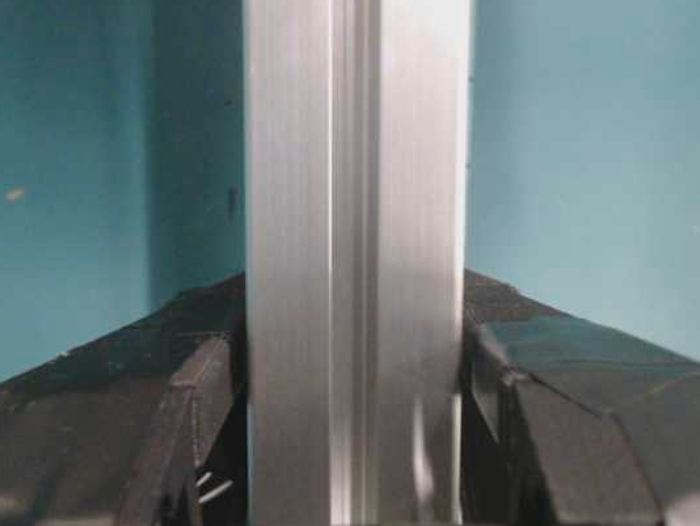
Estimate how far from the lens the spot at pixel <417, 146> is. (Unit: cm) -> About 10.7 cm.
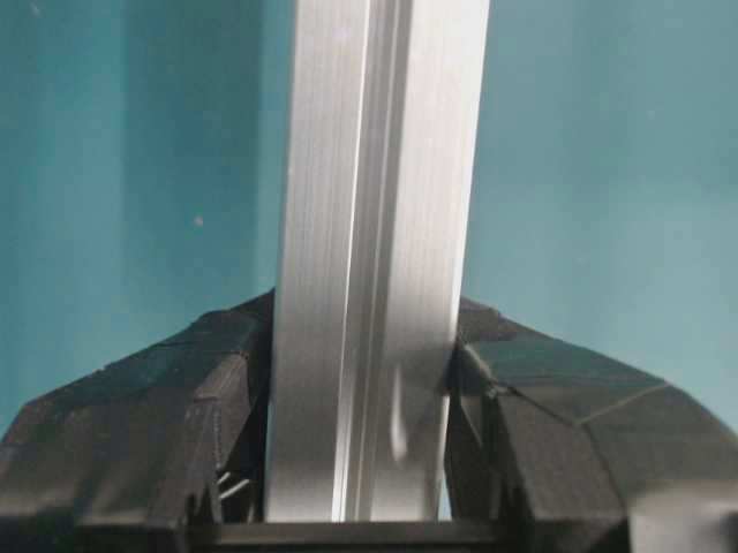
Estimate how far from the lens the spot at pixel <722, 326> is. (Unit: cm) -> About 29.4 cm.
